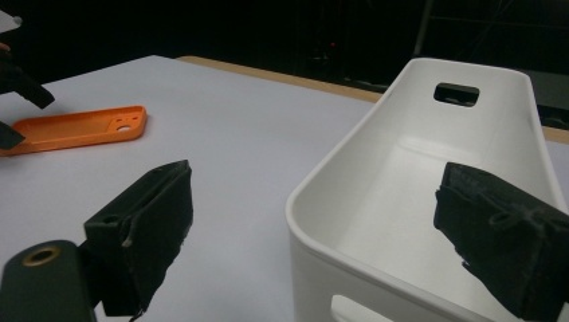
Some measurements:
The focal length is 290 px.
farther one between the surface at (x=318, y=44) and the surface at (x=42, y=132)	surface at (x=318, y=44)
the surface at (x=309, y=187) depth (mm)	129
farther one between the surface at (x=117, y=23) and the surface at (x=475, y=173)	surface at (x=117, y=23)
the surface at (x=121, y=297)/the surface at (x=235, y=251) closer to camera	surface at (x=121, y=297)
